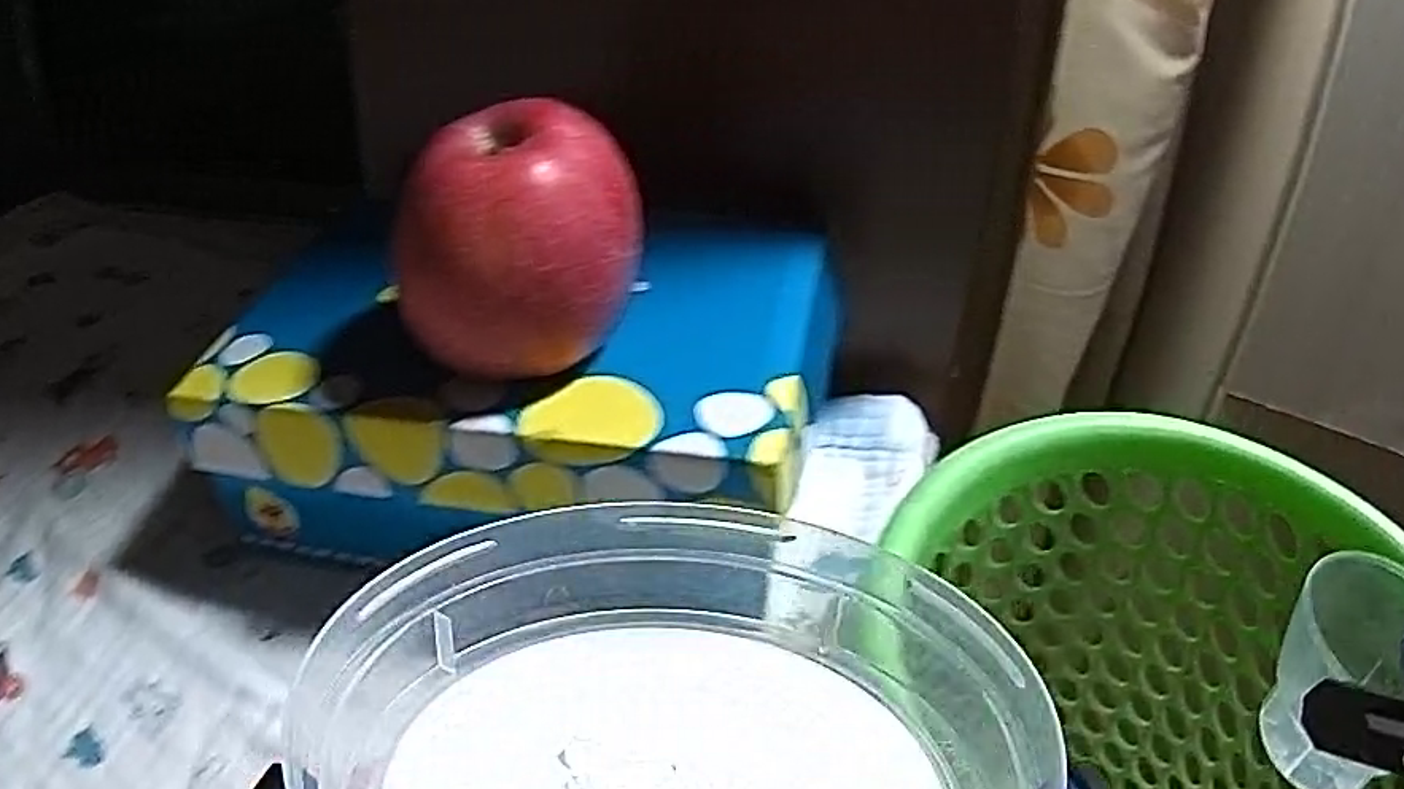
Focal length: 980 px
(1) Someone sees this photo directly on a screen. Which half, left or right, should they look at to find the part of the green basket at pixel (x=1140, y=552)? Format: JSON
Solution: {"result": "right"}
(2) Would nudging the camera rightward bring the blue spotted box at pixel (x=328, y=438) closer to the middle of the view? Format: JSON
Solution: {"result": "no"}
